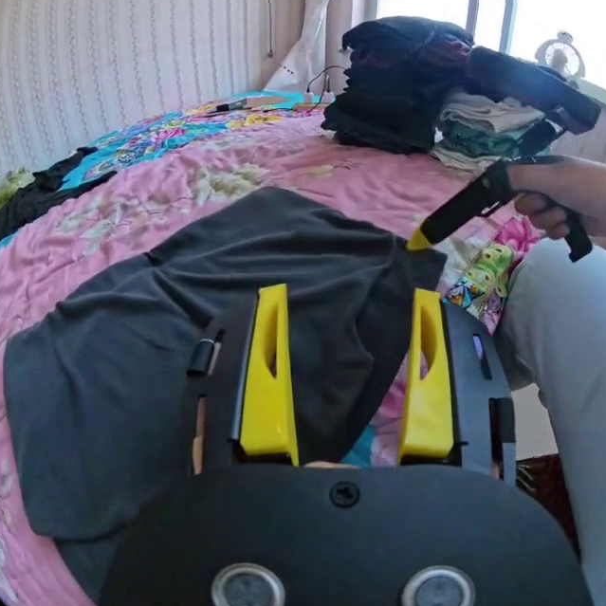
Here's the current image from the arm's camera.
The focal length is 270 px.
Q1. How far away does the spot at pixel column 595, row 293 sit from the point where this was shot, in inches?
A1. Roughly 6.2 in.

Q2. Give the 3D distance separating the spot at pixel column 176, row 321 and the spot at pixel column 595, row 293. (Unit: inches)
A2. 16.5 in or so.

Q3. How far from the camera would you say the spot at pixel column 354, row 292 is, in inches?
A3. 9.8 in from the camera.

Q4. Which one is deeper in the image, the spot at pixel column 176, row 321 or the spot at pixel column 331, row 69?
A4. I'd go with the spot at pixel column 331, row 69.

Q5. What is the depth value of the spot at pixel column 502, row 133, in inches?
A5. I'd say 15.2 in.

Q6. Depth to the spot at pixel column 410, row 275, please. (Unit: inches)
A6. Its depth is about 10.3 in.

